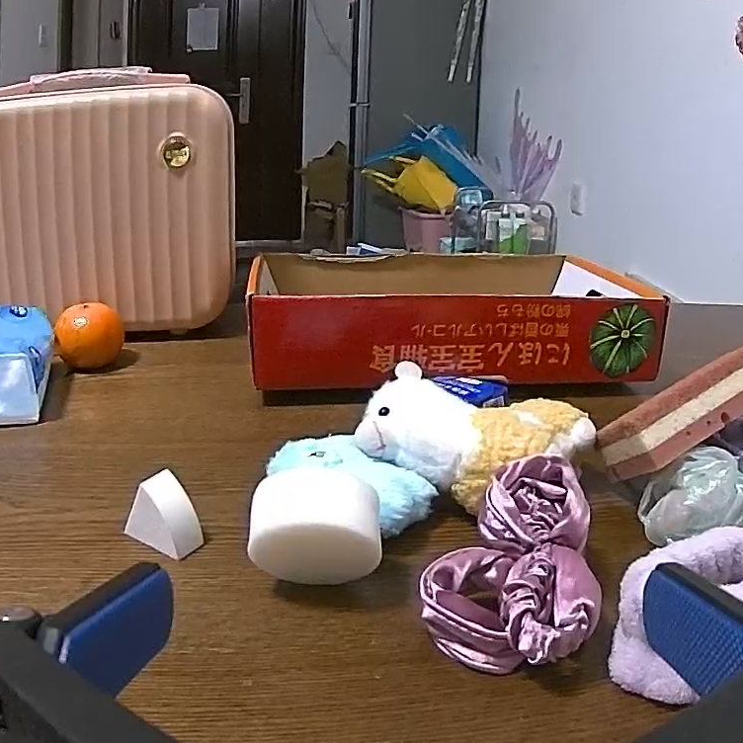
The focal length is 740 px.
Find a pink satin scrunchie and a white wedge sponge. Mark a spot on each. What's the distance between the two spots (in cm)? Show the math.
Pink satin scrunchie: at (515, 580), depth ≈ 29.3 cm
White wedge sponge: at (161, 512), depth ≈ 34.8 cm
Difference across the image ≈ 16.6 cm
Depth difference = 34.8 − 29.3 = 5.5 cm
Distance = √(difference across the image² + depth difference²) = √(16.6² + 5.5²) = 17.5 cm
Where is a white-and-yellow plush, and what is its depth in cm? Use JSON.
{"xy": [464, 424], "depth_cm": 39.3}
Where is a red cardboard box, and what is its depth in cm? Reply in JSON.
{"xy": [452, 331], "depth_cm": 53.9}
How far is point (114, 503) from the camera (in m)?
0.401
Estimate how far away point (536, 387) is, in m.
0.588
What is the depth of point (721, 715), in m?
0.070
